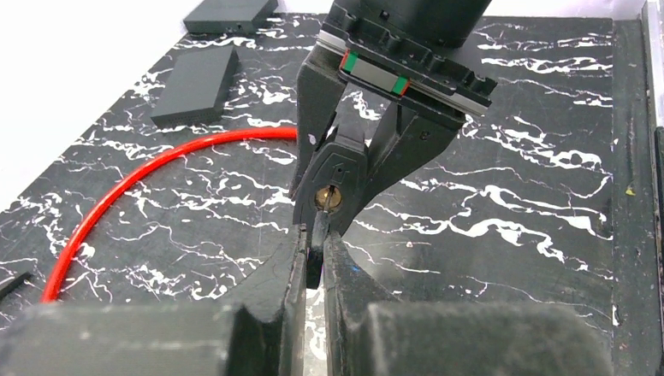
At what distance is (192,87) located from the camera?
0.55 m

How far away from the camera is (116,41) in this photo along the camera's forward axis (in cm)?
60.3

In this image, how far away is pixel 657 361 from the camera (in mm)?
269

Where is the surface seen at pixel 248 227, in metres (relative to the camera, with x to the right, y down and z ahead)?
(-0.091, 0.043, 0.399)

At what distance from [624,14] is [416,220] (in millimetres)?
460

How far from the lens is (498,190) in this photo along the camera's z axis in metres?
0.37

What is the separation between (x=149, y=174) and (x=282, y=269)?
0.45 meters

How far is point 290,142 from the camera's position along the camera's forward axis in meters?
0.47

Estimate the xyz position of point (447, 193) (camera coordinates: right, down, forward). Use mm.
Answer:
(118, 6, 382)

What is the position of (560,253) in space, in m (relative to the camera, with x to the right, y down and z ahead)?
(0.198, 0.057, 0.324)

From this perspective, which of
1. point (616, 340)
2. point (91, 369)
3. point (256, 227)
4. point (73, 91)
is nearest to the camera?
point (91, 369)

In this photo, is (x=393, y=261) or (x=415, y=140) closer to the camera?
(x=415, y=140)

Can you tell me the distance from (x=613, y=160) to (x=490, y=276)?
0.18 metres

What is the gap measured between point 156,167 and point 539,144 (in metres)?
0.47

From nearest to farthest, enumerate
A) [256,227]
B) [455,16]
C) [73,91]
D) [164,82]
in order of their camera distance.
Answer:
[455,16] → [256,227] → [73,91] → [164,82]

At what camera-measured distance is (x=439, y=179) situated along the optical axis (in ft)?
1.29

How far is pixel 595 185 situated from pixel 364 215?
0.22m

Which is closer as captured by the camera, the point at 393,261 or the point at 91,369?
the point at 91,369

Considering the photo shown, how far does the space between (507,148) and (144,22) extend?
62.7cm

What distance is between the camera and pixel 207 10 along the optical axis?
0.71 meters

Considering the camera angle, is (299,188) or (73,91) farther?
(73,91)

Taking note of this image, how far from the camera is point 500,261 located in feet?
1.08

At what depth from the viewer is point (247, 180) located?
0.44 m
